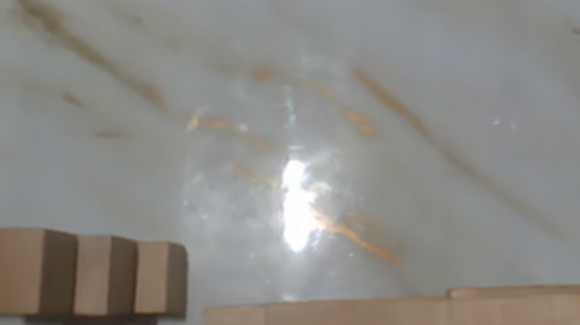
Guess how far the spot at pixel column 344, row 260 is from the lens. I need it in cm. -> 36.6 centimeters
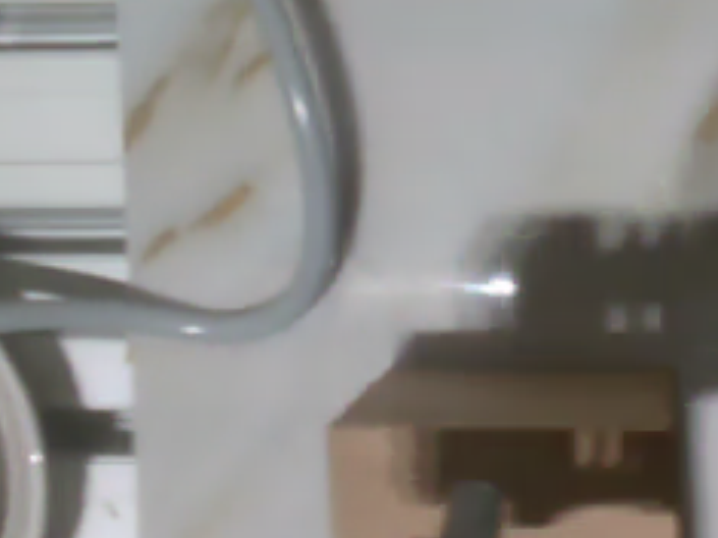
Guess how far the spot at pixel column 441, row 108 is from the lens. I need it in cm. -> 29.1 centimeters
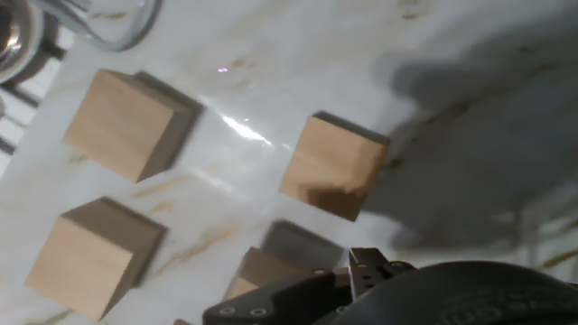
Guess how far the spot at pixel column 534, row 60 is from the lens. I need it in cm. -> 33.1 centimeters
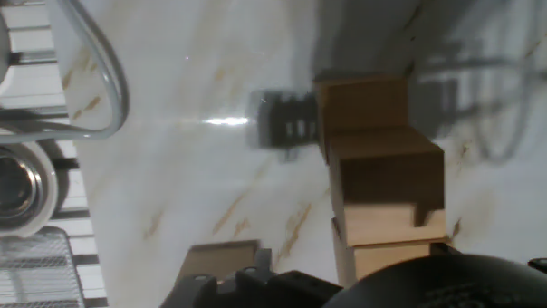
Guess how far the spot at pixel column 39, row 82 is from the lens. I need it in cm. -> 33.9 centimeters
